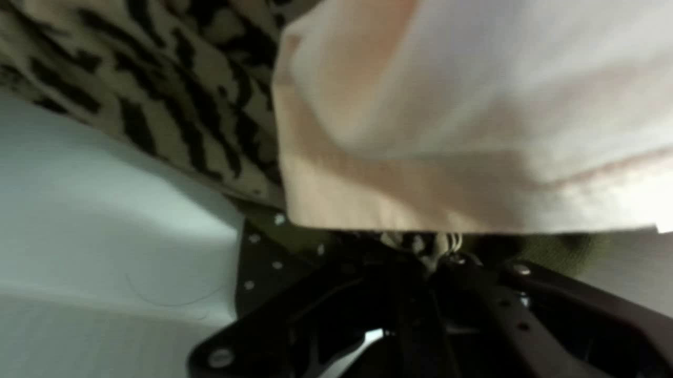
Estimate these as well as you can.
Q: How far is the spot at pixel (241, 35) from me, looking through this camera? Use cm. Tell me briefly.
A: The spot at pixel (241, 35) is at a depth of 9.5 centimeters.
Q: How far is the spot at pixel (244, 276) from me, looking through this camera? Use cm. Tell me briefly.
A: The spot at pixel (244, 276) is at a depth of 15.6 centimeters.
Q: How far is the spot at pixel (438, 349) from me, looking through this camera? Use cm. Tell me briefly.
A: The spot at pixel (438, 349) is at a depth of 7.9 centimeters.
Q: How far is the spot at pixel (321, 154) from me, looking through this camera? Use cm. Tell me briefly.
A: The spot at pixel (321, 154) is at a depth of 8.8 centimeters.
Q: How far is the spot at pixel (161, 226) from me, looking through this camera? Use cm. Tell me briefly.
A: The spot at pixel (161, 226) is at a depth of 15.4 centimeters.
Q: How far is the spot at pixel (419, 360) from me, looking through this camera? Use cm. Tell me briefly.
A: The spot at pixel (419, 360) is at a depth of 7.5 centimeters.
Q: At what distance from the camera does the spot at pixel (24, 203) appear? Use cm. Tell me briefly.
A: From where the picture was taken, the spot at pixel (24, 203) is about 14.0 centimeters away.
